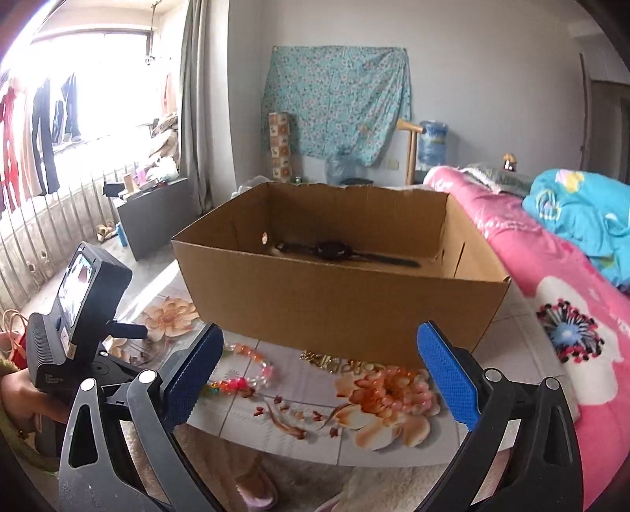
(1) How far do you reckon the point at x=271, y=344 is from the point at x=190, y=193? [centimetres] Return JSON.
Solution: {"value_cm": 186.2}
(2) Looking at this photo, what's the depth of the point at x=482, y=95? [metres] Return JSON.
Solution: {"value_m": 1.422}
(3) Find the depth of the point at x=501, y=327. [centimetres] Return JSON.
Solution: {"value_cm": 20.8}
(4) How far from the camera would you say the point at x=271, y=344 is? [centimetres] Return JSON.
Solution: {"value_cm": 21.6}
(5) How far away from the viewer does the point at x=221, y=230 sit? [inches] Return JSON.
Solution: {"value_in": 10.3}
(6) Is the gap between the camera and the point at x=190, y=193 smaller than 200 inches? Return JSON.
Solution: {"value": true}
